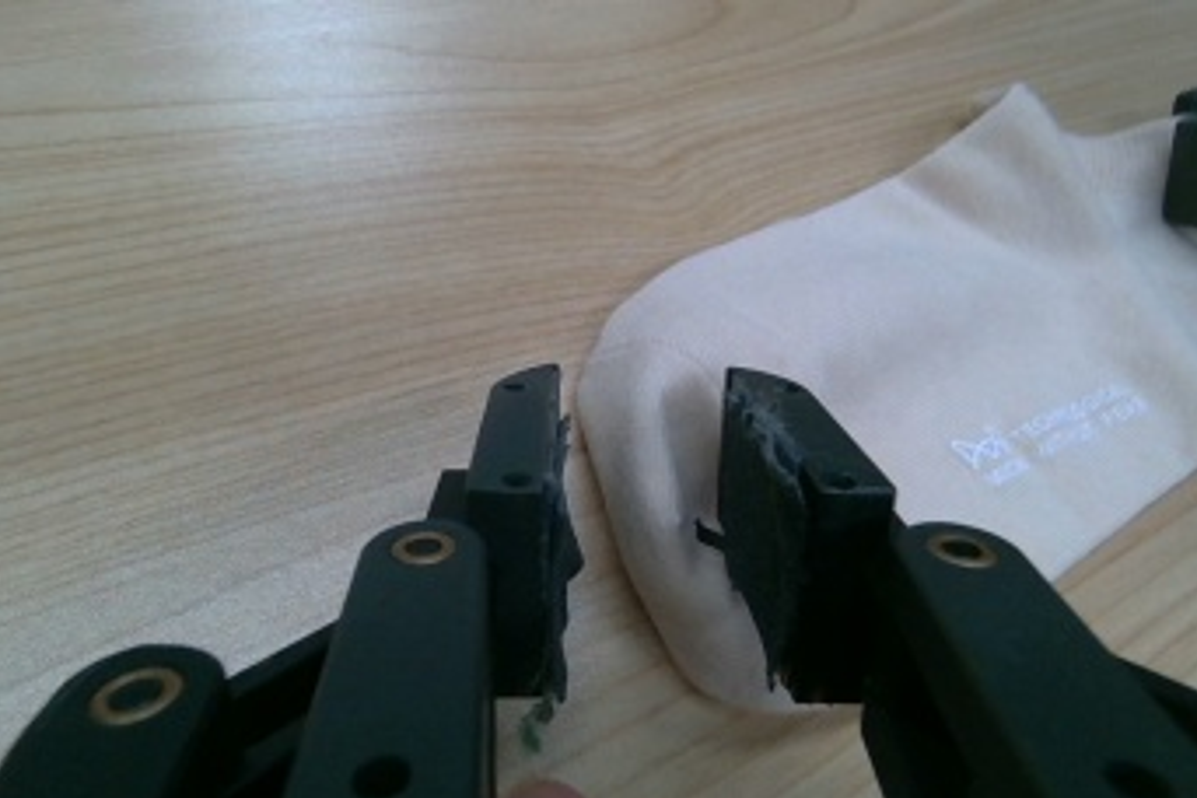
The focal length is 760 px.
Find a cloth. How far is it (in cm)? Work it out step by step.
Pixel: (1044, 341)
Edges: (858, 198), (1055, 573)
Size in pixels = √((1055 - 858)² + (573 - 198)²) = 424 px
Physical size ≈ 8.2 cm
Depth = focal length · physical size / size in pixels = 760 · 8.2 / 424 = 14.7 cm
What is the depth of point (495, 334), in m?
0.125
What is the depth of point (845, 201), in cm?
15.9
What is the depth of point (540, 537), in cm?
7.4
